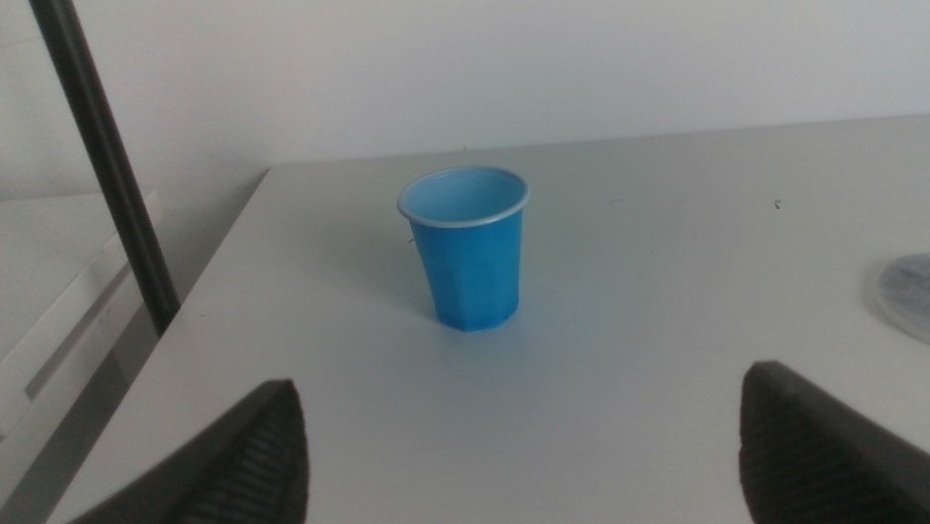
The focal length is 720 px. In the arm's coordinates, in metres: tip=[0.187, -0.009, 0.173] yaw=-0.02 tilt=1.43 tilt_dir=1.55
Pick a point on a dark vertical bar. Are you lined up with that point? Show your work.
Dark vertical bar: at (95, 129)
Spot straight below the gripper: below the image
Gap right in the image ≈ -0.238 m
Gap up in the image ≈ 0.302 m
Image right, in the arm's axes = (cos(yaw), sin(yaw)) = (cos(-0.02), sin(-0.02)) = (1.000, -0.020)
Image up, in the arm's axes = (-sin(yaw), cos(yaw)) = (0.020, 1.000)
Move = gap right * image right + gap up * image up = -0.238 * (1.000, -0.020) + 0.302 * (0.020, 1.000) = (-0.232, 0.307) m
Target = tip + move = (0.187, -0.009) + (-0.232, 0.307) = (-0.045, 0.298) m
Length of the move = sqrt((-0.232)^2 + 0.307^2) = 0.385 m
Lined up (within 0.02 m)? 0.385 >= 0.02, so no
